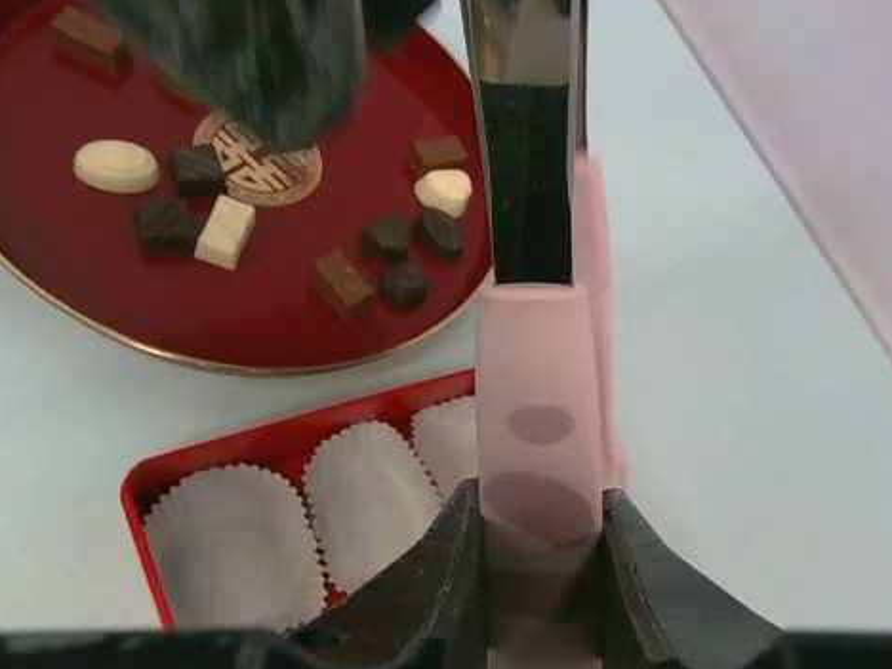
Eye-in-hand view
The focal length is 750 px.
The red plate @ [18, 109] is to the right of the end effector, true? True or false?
false

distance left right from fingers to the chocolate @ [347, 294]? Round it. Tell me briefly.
Best guess: 11 centimetres to the left.

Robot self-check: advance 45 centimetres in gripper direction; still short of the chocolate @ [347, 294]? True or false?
false

